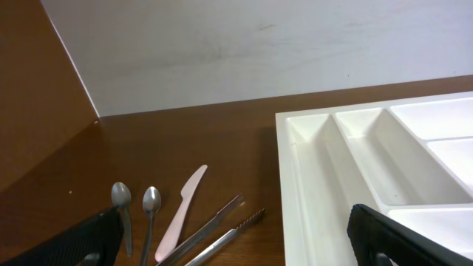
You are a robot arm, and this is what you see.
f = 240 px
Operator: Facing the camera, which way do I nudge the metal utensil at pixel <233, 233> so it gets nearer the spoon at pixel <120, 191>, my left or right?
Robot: right
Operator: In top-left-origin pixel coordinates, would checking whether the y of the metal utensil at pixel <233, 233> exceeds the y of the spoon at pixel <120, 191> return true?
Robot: yes
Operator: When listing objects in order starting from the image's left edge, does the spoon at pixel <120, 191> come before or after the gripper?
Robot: before
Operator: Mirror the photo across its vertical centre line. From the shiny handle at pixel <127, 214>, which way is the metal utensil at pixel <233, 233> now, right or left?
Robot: left
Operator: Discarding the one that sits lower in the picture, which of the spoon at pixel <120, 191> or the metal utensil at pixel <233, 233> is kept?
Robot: the spoon
